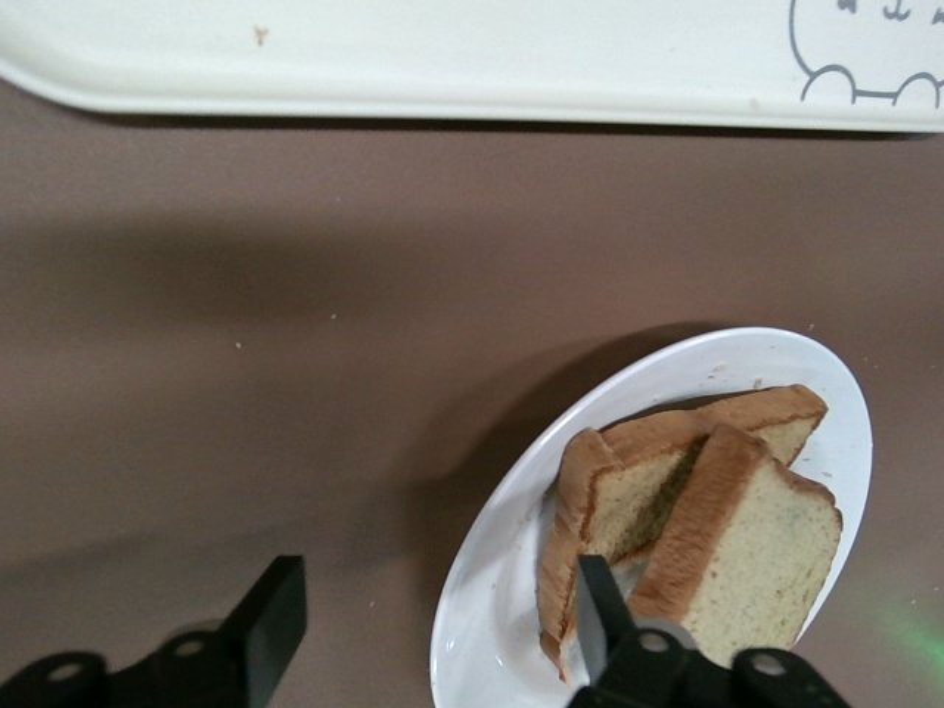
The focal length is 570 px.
How do I reposition the tool tip sideways and up or down so it's aimed at the plate near column 493, row 605 (cm)? Positive means right and up. -> (1.7, -3.8)
What is the projected distance from the fingertips to the plate near column 493, row 605 along the approach direction (cm)? -> 5.3
